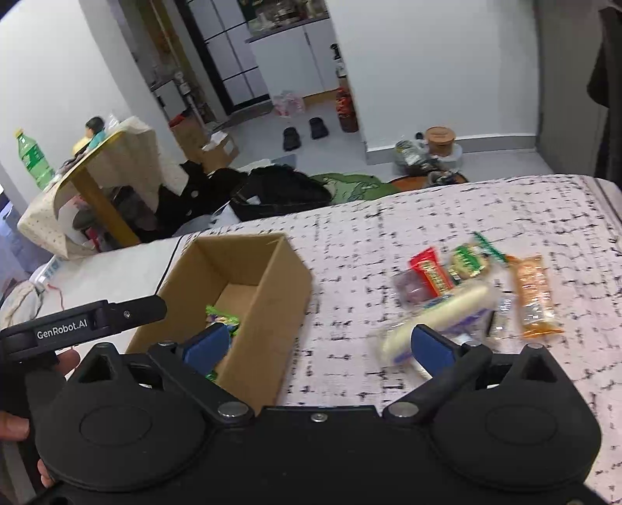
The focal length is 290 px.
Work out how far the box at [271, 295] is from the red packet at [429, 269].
16.5 centimeters
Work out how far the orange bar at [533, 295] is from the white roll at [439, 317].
11.5 centimeters
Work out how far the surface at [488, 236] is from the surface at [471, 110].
112.3 centimeters
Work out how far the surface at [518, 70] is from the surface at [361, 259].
129.5 centimeters
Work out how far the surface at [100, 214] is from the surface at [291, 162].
110.6 centimeters
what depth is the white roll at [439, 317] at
24.3 centimeters
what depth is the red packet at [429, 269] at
29.1 centimeters
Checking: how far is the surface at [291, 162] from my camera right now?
164.0 centimeters
